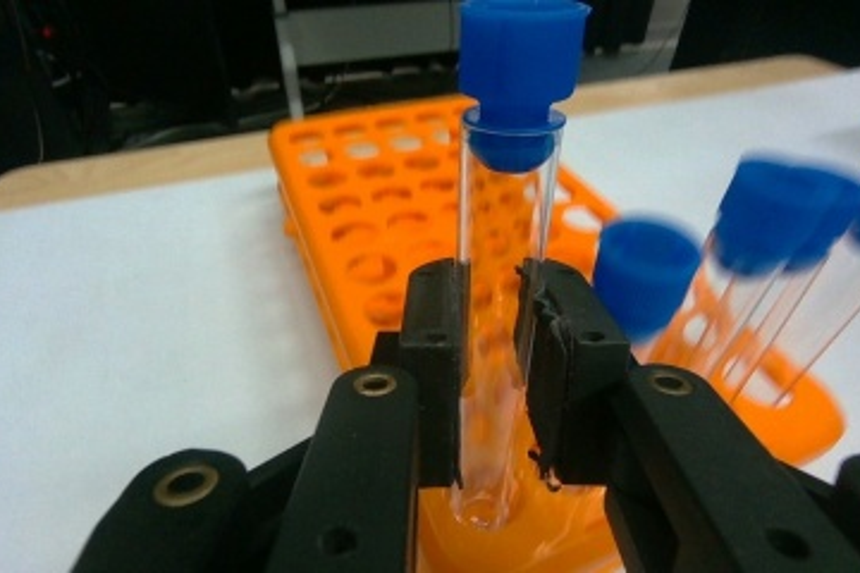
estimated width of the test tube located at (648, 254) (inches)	0.5
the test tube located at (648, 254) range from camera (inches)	2.9
